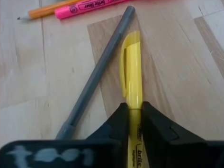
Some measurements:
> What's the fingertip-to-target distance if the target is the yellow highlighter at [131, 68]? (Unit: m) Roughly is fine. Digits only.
0.03
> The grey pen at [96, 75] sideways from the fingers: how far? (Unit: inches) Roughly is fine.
1 left
